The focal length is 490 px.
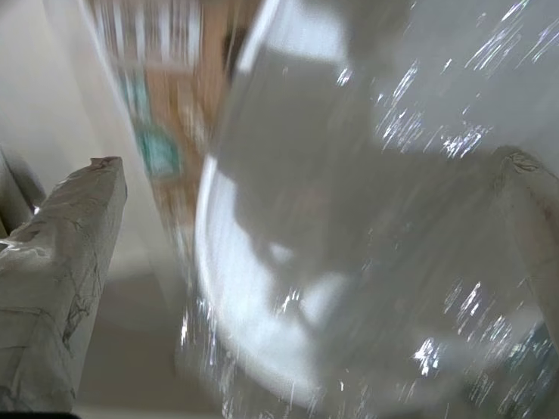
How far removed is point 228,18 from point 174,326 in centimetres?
24.4

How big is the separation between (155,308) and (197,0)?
267 mm

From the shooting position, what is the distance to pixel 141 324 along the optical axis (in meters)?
0.385

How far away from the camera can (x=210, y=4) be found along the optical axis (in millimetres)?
188

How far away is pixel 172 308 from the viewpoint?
37.9cm

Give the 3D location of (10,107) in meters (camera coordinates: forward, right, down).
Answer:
(0.348, -0.195, -0.074)

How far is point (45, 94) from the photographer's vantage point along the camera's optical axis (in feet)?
1.074

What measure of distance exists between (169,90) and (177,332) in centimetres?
20.2

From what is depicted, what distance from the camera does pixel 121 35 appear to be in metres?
0.216

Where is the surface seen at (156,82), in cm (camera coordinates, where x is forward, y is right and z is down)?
(21.6, -5.5, -5.6)

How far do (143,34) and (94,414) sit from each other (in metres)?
0.271

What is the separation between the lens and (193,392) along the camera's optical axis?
0.305m

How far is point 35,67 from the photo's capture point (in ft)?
1.019

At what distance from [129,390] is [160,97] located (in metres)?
0.217

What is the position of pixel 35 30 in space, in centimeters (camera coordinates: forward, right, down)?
(28.8, -14.7, -10.7)

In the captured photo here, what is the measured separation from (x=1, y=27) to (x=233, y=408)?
26.8cm

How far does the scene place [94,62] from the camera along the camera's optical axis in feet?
0.963

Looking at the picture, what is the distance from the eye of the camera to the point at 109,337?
0.399 metres
